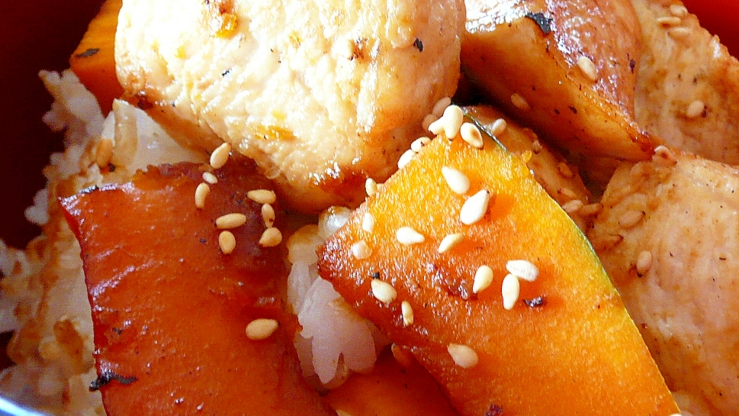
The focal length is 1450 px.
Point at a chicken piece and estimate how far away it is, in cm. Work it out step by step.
Position in the image: (292, 46)
Endpoints: (121, 9), (455, 82)
Size in pixels = sqrt((455 - 121)**2 + (82 - 9)**2) = 342 px
True size ~ 3.8 cm
Depth = focal length * true size / size in pixels = 1450 * 3.8 / 342 = 16.1 cm
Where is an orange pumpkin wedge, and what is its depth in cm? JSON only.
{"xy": [528, 351], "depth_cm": 14.8}
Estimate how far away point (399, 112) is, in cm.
15.7
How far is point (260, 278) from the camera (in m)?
0.163
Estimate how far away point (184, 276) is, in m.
0.159
